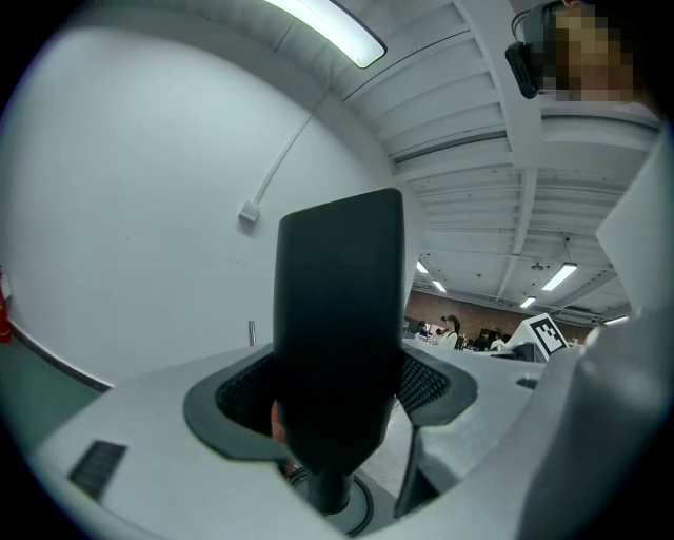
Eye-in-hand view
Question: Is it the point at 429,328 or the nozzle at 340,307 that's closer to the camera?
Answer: That would be the nozzle at 340,307.

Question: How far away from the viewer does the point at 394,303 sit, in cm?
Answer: 8.1 centimetres.

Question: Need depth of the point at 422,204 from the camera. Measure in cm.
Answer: Estimated at 198.8 centimetres.

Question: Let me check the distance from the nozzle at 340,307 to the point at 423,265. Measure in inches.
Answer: Best guess: 173.0 inches.

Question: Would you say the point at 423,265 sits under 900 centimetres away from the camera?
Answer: yep

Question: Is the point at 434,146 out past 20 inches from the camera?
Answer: yep

